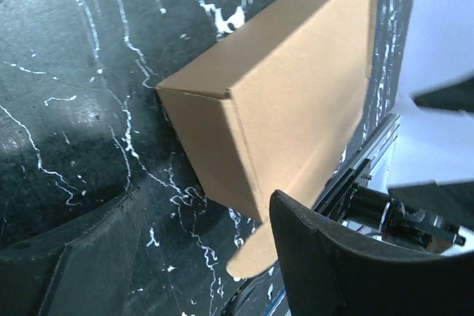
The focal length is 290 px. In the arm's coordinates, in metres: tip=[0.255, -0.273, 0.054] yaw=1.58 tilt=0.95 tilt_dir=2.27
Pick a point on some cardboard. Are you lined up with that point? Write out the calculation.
Cardboard: pixel (263, 100)
Spot straight below the gripper: (159, 175)
Gap right in the picture ≈ 0.027 m
Gap up in the picture ≈ 0.048 m
Picture right, in the arm's axes = (cos(yaw), sin(yaw)) = (cos(1.58), sin(1.58)) = (-0.009, 1.000)
Picture up, in the arm's axes = (-sin(yaw), cos(yaw)) = (-1.000, -0.009)
Move = gap right × picture right + gap up × picture up = 0.027 × (-0.009, 1.000) + 0.048 × (-1.000, -0.009) = (-0.048, 0.027) m
New position = tip + move = (0.255, -0.273) + (-0.048, 0.027) = (0.207, -0.246) m
Length of the move = √((-0.048)² + 0.027²) = 0.055 m
Lined up (within 0.02 m)? 0.055 ≥ 0.02, so no
